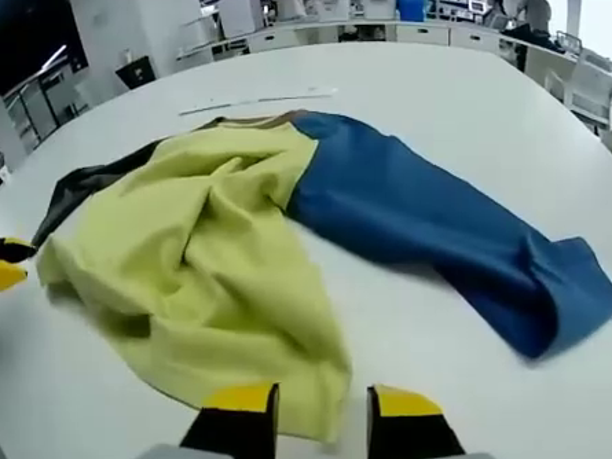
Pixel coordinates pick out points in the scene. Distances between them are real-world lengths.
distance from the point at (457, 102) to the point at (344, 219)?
31.0 cm

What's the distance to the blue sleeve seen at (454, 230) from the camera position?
18.1 cm

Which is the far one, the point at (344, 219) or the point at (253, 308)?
the point at (344, 219)

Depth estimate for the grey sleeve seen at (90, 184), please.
34.0 cm

